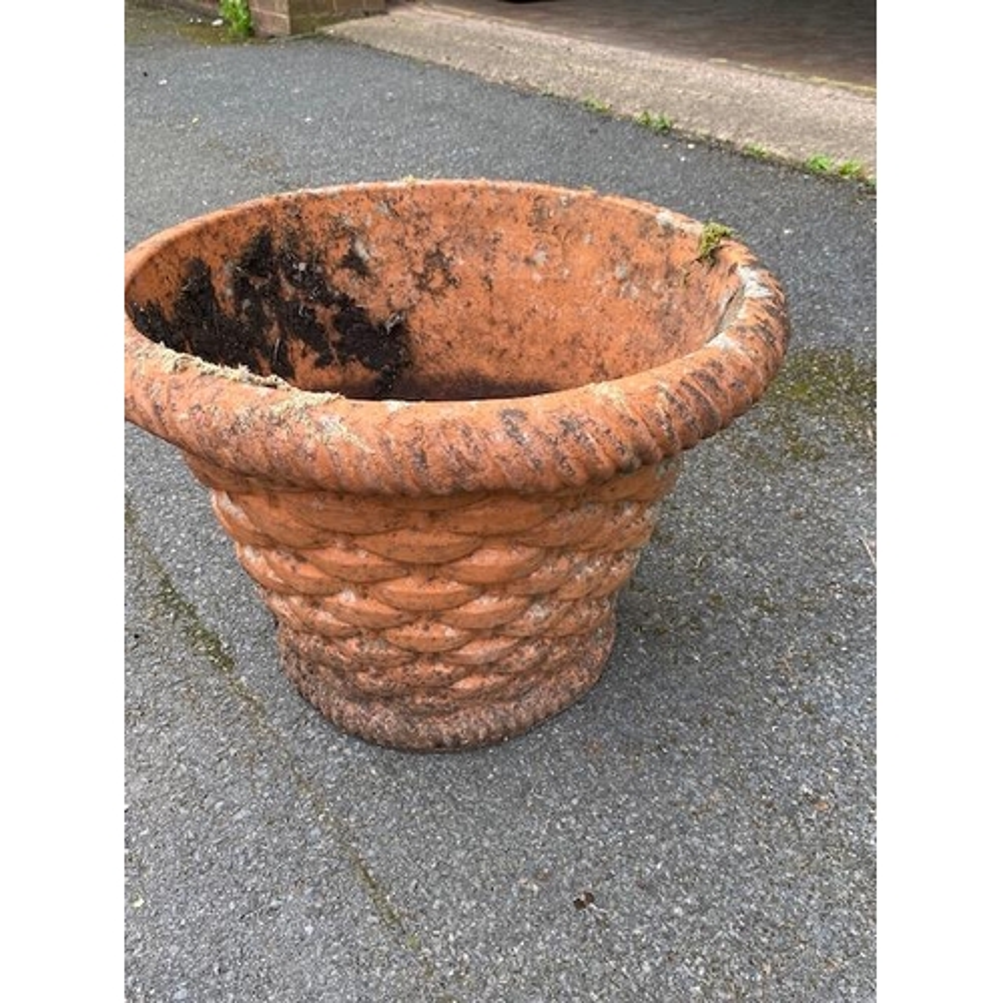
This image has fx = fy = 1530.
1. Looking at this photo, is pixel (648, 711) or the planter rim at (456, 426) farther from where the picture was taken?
pixel (648, 711)
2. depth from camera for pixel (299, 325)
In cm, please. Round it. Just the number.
153
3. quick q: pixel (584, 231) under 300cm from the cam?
yes
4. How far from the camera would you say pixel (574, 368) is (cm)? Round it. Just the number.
152
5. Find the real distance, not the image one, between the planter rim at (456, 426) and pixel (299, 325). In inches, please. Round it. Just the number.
21
